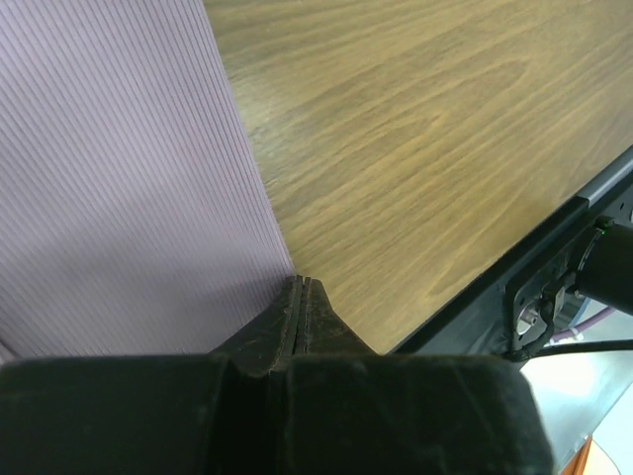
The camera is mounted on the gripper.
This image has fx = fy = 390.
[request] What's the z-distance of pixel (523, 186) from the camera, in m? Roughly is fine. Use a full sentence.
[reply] The estimated depth of pixel (523, 186) from the camera is 0.23 meters.
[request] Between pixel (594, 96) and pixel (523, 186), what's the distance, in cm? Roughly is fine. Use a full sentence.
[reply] The straight-line distance between pixel (594, 96) and pixel (523, 186) is 8 centimeters.
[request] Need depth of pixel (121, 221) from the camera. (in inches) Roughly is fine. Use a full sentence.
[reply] From the lens, pixel (121, 221) is about 4 inches away.
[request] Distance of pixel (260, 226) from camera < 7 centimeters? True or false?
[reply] False
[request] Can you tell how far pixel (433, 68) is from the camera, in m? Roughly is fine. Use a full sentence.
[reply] Pixel (433, 68) appears at a camera distance of 0.16 meters.
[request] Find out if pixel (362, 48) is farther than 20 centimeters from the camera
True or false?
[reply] False
